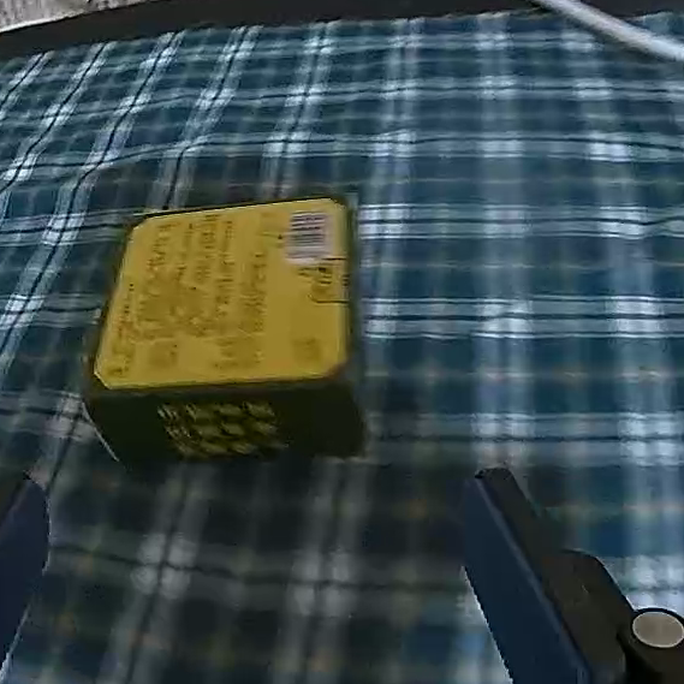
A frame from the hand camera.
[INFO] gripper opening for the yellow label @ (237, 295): 0.061 meters.
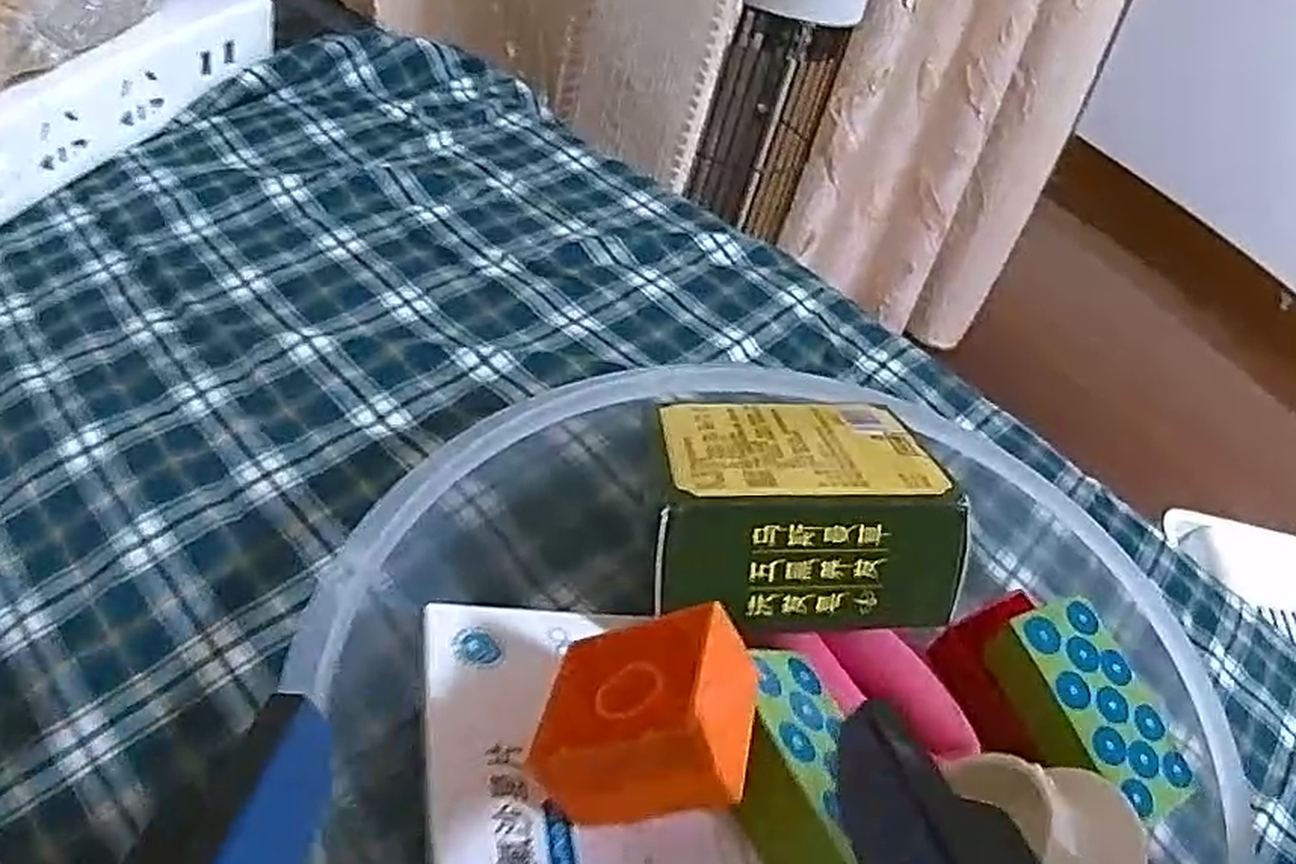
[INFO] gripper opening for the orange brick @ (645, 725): 0.038 meters.
